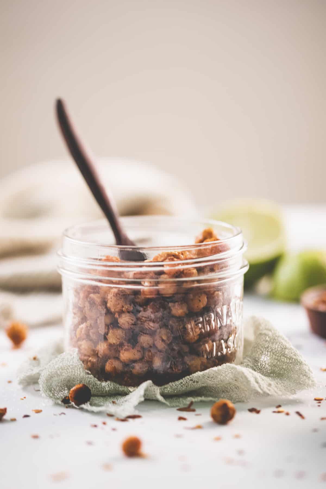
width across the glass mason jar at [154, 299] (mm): 78
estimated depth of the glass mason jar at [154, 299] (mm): 337
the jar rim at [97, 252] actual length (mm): 86
